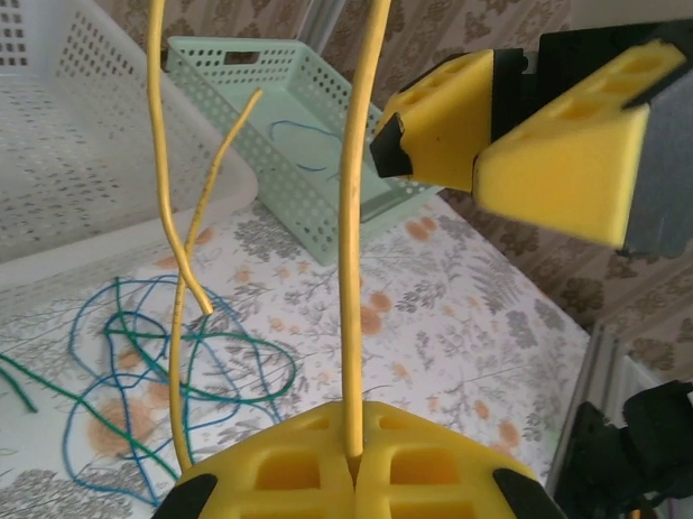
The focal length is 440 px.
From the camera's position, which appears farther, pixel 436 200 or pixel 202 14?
pixel 436 200

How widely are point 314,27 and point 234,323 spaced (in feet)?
2.100

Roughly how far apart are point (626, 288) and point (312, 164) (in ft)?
1.737

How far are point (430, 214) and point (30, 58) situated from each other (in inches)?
21.60

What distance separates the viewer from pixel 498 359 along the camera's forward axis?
55.0 cm

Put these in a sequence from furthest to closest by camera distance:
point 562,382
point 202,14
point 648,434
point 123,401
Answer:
1. point 202,14
2. point 562,382
3. point 648,434
4. point 123,401

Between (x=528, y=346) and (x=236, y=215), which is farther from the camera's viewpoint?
(x=528, y=346)

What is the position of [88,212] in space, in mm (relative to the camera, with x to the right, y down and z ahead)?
(-240, -44, 402)

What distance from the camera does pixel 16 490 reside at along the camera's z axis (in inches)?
10.17

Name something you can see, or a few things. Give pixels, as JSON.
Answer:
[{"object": "yellow cable", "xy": [352, 219]}]

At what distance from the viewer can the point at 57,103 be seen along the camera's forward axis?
1.540 ft

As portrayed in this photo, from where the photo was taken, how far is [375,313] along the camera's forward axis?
50.0 cm

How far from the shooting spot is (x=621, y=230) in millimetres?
109

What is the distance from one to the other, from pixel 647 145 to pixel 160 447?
33.2cm

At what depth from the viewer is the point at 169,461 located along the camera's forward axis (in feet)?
1.005

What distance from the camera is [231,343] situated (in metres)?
0.389

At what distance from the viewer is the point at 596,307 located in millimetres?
726

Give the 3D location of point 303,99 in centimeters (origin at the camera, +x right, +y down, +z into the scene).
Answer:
(-7.2, -26.7, 72.7)
